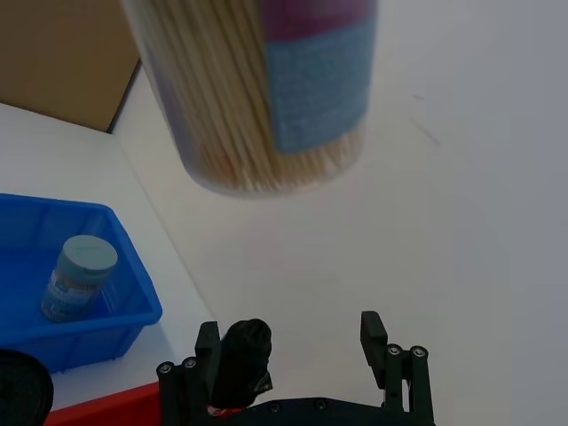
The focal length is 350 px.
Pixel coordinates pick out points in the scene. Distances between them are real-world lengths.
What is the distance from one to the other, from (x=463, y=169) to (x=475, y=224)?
48 mm

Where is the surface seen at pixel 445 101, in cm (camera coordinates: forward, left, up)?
(31.1, -14.7, 10.0)

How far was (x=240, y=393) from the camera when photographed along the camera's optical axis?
259mm

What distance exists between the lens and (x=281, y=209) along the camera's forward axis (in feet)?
1.383

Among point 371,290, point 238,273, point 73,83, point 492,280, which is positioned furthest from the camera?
point 73,83

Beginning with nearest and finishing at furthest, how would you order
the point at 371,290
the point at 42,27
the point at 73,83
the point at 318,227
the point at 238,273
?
the point at 371,290 → the point at 318,227 → the point at 238,273 → the point at 42,27 → the point at 73,83

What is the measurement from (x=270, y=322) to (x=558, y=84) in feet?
1.161

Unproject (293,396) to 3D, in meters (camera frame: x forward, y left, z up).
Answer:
(0.385, -0.013, -0.203)

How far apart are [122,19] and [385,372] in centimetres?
69.1

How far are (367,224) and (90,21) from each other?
0.569 meters

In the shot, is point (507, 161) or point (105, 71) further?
point (105, 71)

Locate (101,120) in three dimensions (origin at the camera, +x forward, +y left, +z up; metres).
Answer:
(0.689, 0.358, 0.185)

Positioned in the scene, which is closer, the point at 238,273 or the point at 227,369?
the point at 227,369

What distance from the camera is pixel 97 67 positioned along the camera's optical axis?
24.66 inches

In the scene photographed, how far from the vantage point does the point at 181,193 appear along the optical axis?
0.554 m

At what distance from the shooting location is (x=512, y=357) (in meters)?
0.263

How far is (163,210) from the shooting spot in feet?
1.901

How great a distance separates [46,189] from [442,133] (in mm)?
513

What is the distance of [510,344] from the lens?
26.5cm

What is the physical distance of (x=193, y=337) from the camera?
434mm

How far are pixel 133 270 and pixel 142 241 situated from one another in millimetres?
167

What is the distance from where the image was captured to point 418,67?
33.0cm

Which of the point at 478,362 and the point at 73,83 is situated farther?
the point at 73,83
